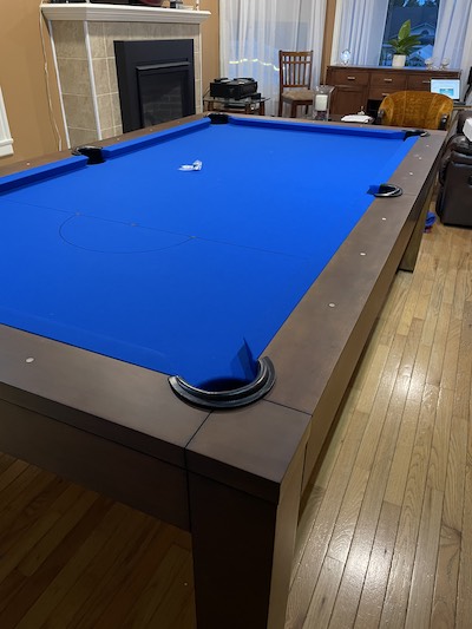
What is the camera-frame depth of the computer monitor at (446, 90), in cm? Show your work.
Edges: (430, 89), (460, 89)
Real span across the view ≈ 29.9 cm
Apparent span = 460 − 430 = 30 px
Focal length ≈ 490 px
Distance = focal length × real span ÷ apparent span = 490 × 29.9 ÷ 30 = 488.4 cm
